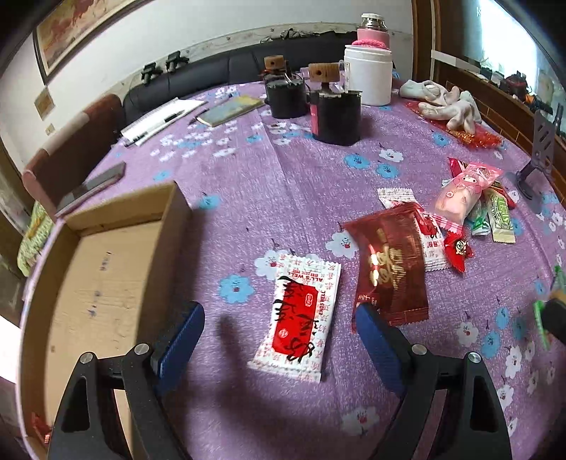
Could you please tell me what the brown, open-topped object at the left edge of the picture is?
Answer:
It is an open cardboard box.
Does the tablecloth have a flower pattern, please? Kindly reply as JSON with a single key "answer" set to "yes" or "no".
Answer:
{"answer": "yes"}
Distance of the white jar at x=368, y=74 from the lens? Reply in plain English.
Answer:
From where the picture was taken, the white jar at x=368, y=74 is about 243 millimetres away.
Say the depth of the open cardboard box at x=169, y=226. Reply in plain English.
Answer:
In camera coordinates, the open cardboard box at x=169, y=226 has a depth of 142 millimetres.
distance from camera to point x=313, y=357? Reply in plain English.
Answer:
Seen from the camera, point x=313, y=357 lies at a depth of 100 millimetres.
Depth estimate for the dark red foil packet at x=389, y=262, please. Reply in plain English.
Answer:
Measured from the camera, the dark red foil packet at x=389, y=262 is 112 millimetres away.
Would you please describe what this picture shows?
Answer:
A gripper's dark jaws reach over a table with a purple floral cloth, where various small packets, jars and other household items are laid out.
